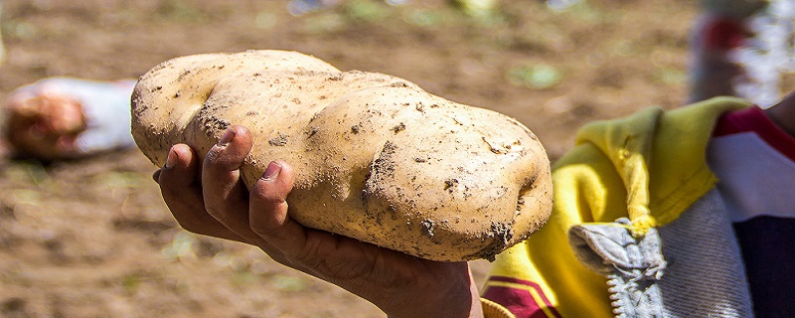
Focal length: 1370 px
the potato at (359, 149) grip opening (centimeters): 6.4
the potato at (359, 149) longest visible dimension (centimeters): 17.0
